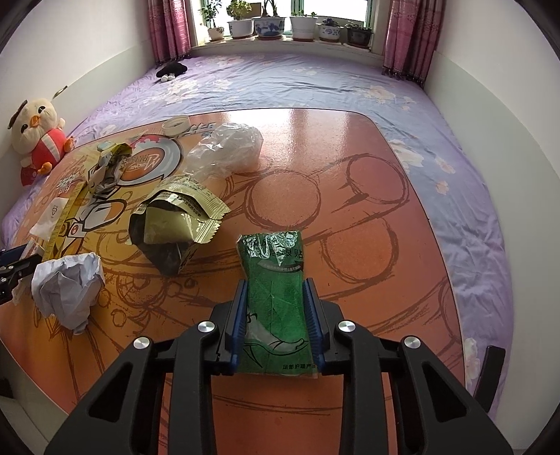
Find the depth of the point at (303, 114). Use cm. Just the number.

26.2

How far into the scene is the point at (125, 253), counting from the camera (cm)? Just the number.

14.4

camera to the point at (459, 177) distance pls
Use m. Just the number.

0.537

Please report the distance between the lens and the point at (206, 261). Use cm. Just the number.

14.1

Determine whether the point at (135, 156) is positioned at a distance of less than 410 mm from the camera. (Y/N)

Y

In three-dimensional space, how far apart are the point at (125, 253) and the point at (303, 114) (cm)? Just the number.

25.9

